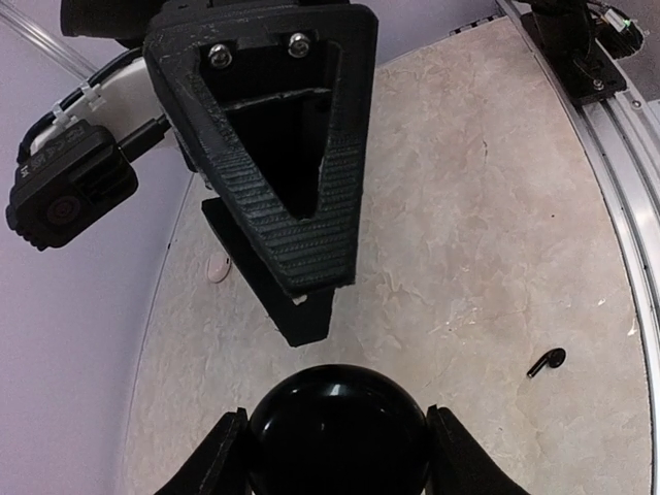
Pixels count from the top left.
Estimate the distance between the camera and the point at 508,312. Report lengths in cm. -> approx. 26.6 cm
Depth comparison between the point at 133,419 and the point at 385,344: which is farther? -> the point at 133,419
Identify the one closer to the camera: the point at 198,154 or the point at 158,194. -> the point at 198,154
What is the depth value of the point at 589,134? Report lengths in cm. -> approx. 27.8 cm
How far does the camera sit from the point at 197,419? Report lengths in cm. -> approx. 42.1 cm
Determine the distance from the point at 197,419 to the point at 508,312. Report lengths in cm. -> approx. 39.4 cm
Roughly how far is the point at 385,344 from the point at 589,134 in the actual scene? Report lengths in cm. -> approx. 28.4 cm
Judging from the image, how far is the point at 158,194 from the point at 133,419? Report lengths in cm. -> approx. 47.3 cm
